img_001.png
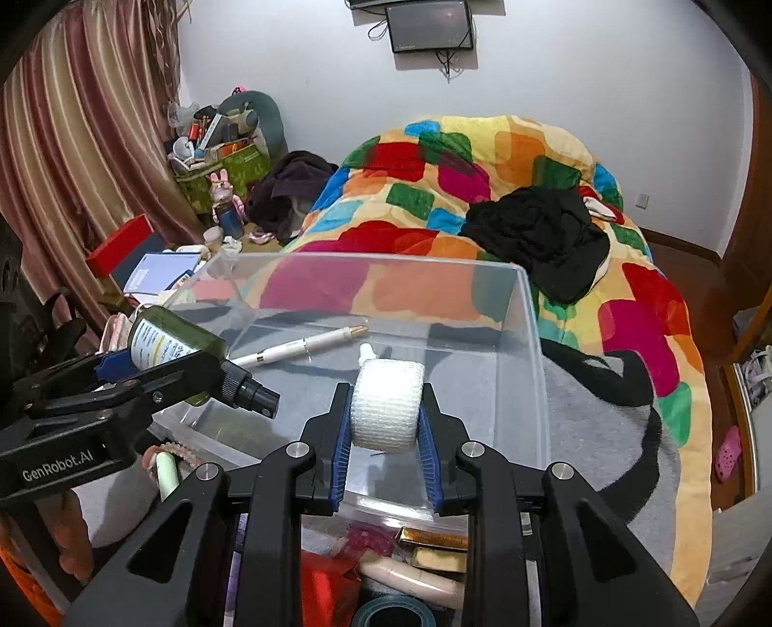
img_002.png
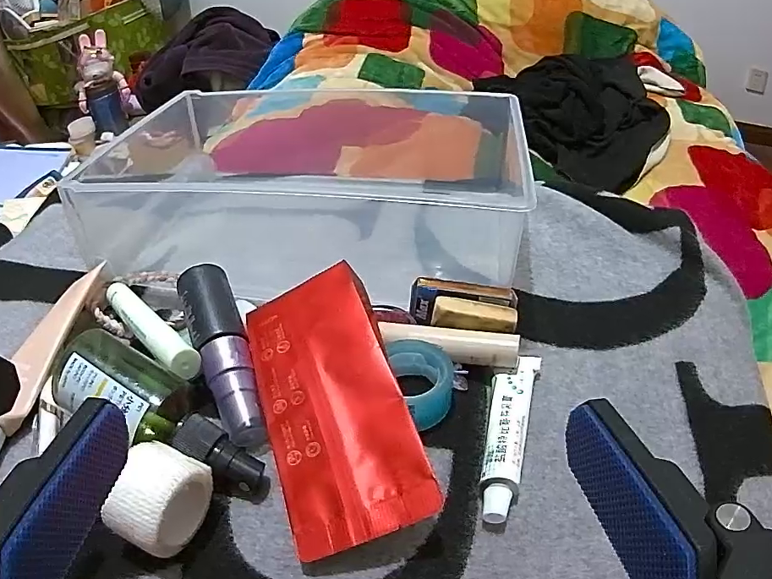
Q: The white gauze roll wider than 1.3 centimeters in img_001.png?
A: yep
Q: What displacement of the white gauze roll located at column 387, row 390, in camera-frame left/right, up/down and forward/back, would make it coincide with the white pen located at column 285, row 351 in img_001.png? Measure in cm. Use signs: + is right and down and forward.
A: [-7.8, +0.0, +12.7]
